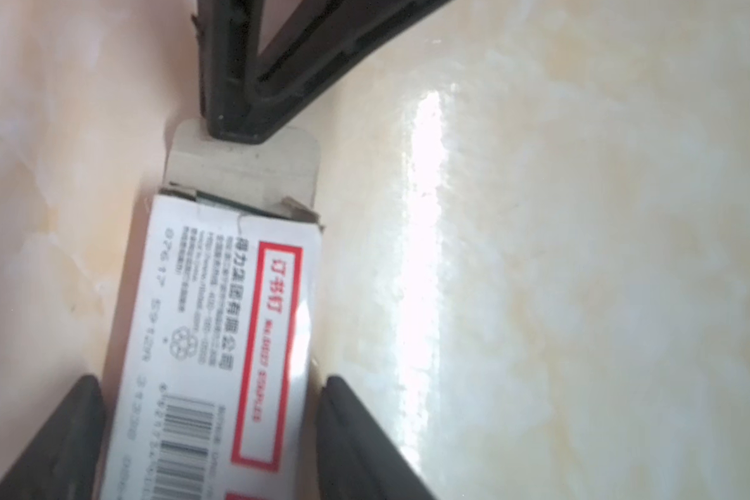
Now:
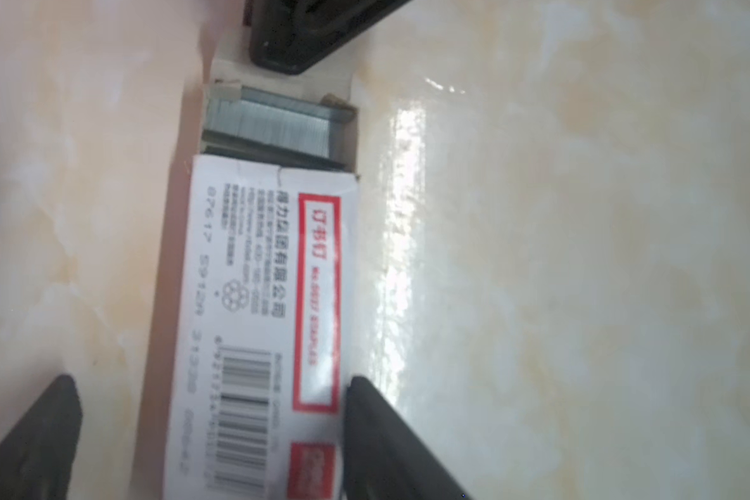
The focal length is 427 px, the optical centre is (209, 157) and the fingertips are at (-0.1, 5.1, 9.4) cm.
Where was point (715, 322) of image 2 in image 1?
[718, 270]
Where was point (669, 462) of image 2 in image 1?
[672, 415]
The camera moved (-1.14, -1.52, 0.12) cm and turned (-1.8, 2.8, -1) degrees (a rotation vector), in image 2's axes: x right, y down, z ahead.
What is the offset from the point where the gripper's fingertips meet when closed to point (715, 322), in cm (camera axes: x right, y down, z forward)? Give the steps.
In image 1: (718, 270)
Lens distortion: small
Corrected for the turn = (718, 270) rotated by (1.8, -2.8, 1) degrees = (665, 258)
Shift in y = 258 - 322 = -64 px
Pixels from centre = 258 - 157 = 101 px
Depth = (focal length · move down - pixels from centre · move ahead) / shift = (427 · (-1.52) - 101 · 0.12) / (-64) = (-649.04 - 12.12) / (-64) = -661.16 / (-64) = 10.3 cm
Right of the camera ≈ 12.3 cm
Down from the camera ≈ 3.7 cm
From the fingertips = (right, down, depth) - fingertips = (12.3, 3.7, 10.3) - (-0.1, 5.1, 9.4) = (12.4, -1.4, 0.9) cm
Between the fingers? no
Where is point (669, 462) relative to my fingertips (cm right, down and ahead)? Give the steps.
In image 1: (672, 415)
Lens distortion: small
Corrected for the turn = (672, 415) rotated by (1.8, -2.8, 1) degrees = (617, 392)
Shift in y = 392 - 462 = -70 px
Pixels from centre = 392 - 157 = 235 px
Depth = (focal length · move down - pixels from centre · move ahead) / shift = (427 · (-1.52) - 235 · 0.12) / (-70) = (-649.04 - 28.2) / (-70) = -677.24 / (-70) = 9.7 cm
Right of the camera ≈ 10.5 cm
Down from the camera ≈ 6.5 cm
From the fingertips = (right, down, depth) - fingertips = (10.5, 6.5, 9.7) - (-0.1, 5.1, 9.4) = (10.6, 1.4, 0.3) cm
Between the fingers? no
